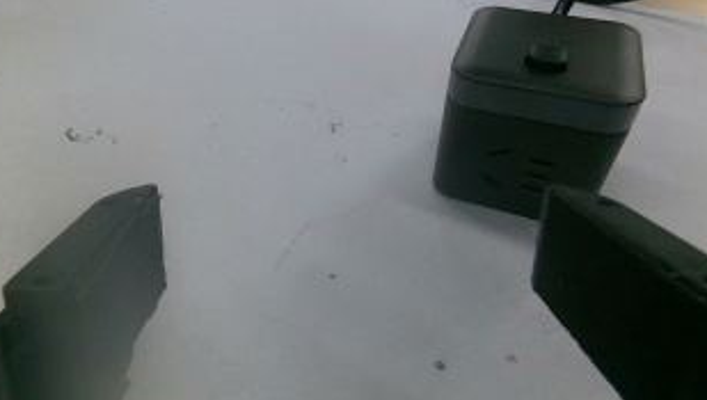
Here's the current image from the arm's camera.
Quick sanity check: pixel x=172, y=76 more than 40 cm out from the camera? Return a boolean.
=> false
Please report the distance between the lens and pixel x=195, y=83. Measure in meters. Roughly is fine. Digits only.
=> 0.27
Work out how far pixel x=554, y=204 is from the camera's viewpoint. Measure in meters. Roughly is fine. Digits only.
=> 0.10
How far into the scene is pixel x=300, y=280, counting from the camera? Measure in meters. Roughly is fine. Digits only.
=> 0.18
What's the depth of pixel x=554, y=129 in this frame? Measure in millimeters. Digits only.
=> 169
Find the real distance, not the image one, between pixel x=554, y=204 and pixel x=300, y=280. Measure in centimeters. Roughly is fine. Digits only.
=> 10
